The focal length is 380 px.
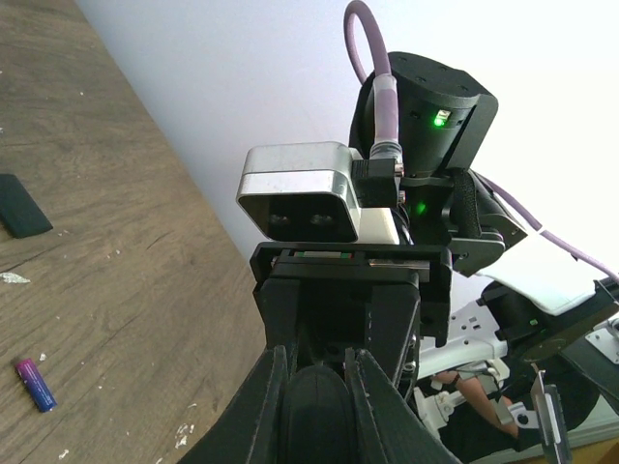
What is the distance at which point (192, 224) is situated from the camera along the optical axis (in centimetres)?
63.0

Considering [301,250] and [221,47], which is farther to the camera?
[221,47]

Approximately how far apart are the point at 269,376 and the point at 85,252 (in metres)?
0.399

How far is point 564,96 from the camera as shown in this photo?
0.667 meters

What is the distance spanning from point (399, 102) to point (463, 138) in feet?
0.168

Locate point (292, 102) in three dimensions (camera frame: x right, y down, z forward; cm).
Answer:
(-3.9, -24.6, 70.2)

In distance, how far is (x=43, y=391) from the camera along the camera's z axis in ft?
0.947

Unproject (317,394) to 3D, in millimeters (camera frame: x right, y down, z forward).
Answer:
(1, 32, 75)

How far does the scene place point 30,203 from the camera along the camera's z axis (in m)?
0.358

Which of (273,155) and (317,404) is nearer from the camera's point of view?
(317,404)

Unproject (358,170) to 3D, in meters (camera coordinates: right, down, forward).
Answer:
(0.017, -0.024, 0.142)

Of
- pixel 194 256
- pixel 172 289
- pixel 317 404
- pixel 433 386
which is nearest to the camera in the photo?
pixel 317 404

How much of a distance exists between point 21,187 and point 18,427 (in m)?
0.217

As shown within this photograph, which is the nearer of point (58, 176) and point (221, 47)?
point (58, 176)

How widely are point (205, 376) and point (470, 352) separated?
0.328 metres

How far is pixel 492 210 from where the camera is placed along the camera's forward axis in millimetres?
259

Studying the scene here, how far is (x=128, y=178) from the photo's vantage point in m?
0.531

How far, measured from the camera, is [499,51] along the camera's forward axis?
0.650 metres

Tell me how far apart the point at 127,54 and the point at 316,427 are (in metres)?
0.802

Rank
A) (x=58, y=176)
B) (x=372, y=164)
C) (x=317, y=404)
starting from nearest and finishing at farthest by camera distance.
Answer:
(x=317, y=404) → (x=372, y=164) → (x=58, y=176)

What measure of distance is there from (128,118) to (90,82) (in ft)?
0.229

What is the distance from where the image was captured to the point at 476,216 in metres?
0.248

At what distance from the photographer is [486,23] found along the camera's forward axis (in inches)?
25.12
